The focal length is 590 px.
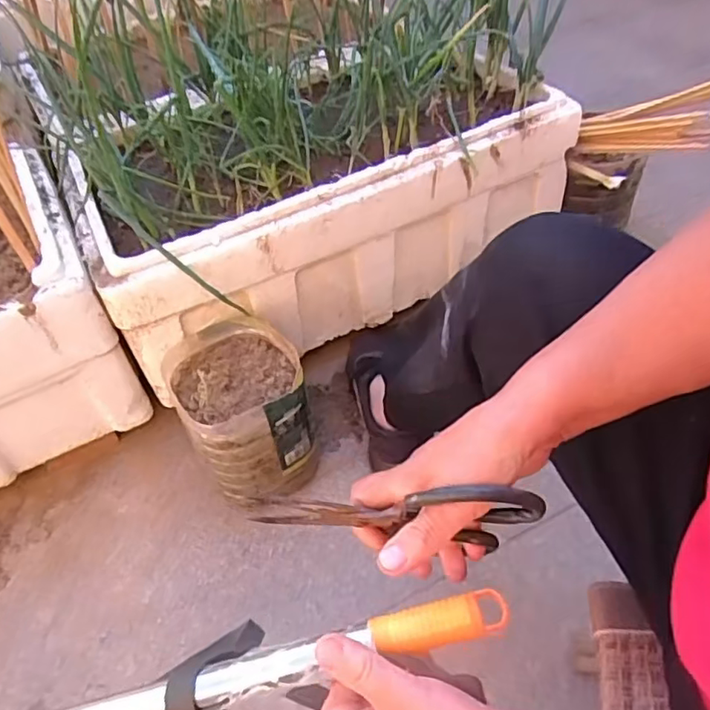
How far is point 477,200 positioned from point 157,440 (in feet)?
1.899

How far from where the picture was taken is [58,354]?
0.670 meters

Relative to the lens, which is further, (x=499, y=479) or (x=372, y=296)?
(x=372, y=296)

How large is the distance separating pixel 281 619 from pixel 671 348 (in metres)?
0.522

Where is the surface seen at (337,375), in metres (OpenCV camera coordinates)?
(-0.028, 0.034, 0.928)

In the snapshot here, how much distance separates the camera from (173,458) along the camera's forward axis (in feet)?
2.706

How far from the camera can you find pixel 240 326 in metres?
0.751

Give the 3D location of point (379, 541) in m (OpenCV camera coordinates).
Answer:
(0.016, 0.124, 0.383)

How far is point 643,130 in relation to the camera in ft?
2.801

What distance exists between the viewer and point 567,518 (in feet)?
2.397

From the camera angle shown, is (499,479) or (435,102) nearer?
(499,479)

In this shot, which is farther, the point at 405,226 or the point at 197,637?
the point at 405,226

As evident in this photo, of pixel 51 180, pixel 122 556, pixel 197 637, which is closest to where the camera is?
pixel 197 637

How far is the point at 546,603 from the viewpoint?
0.638 meters

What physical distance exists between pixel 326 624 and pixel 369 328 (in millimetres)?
451

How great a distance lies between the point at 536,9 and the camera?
0.896m

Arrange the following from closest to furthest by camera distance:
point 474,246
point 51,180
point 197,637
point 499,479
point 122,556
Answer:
1. point 499,479
2. point 197,637
3. point 122,556
4. point 51,180
5. point 474,246

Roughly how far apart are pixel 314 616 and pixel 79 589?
0.986 feet

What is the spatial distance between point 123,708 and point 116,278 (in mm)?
454

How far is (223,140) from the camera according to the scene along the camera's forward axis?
85.9 cm

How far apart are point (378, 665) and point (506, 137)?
0.720 metres

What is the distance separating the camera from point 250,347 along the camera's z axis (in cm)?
74.7

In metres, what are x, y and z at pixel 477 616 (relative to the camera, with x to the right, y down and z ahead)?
(0.076, 0.163, 0.354)
